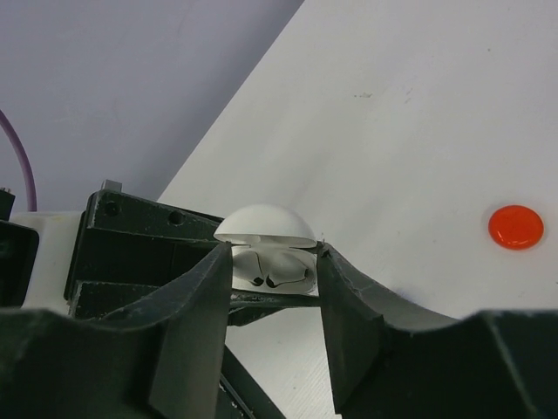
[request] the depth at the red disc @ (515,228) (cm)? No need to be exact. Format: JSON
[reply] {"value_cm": 36}
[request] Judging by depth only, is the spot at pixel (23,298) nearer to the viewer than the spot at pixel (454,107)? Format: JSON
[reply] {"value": true}
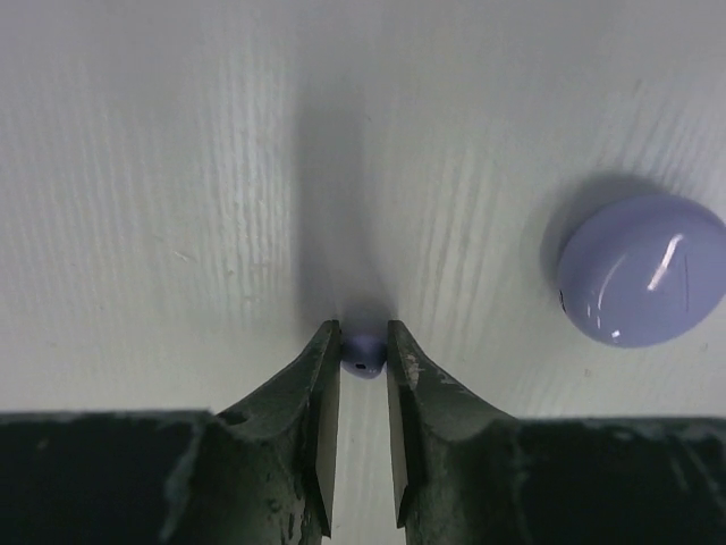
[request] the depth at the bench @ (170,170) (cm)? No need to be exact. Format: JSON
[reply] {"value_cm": 12}
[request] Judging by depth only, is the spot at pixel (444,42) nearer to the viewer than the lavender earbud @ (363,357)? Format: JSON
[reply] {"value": true}
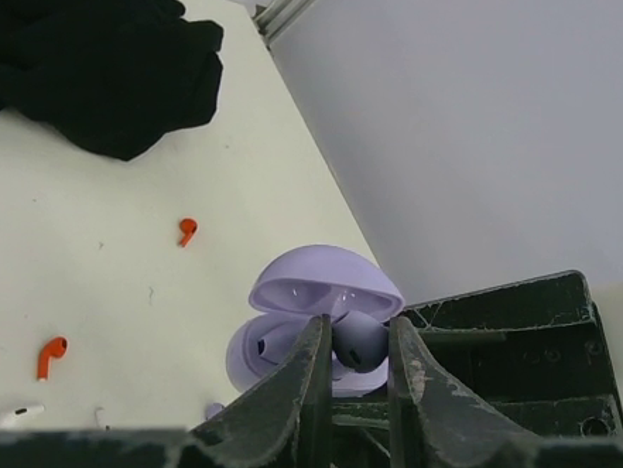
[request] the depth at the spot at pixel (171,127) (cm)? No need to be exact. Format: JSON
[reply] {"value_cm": 52}
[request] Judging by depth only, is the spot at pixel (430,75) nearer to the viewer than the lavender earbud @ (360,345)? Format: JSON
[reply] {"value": false}
